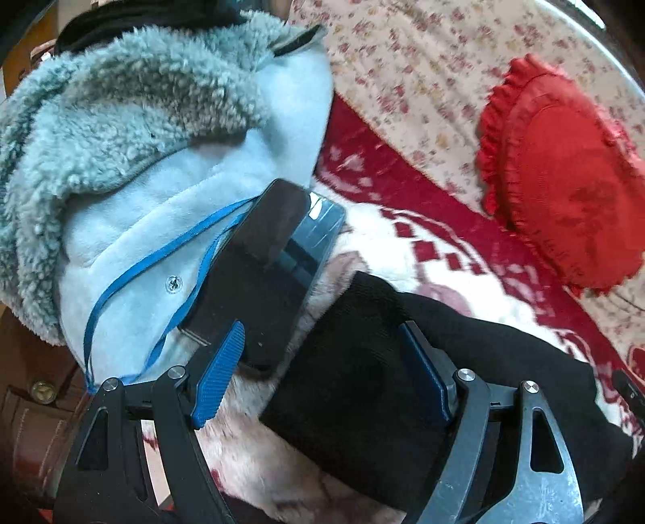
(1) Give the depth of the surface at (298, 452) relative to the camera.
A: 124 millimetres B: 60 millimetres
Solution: A
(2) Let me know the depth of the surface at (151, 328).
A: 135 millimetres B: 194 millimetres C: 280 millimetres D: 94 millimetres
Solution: A
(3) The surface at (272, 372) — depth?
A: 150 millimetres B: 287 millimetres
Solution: A
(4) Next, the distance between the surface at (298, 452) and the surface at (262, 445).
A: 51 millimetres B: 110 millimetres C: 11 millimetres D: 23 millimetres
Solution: D
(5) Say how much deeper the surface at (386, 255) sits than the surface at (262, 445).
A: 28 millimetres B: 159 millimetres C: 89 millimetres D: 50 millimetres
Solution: C
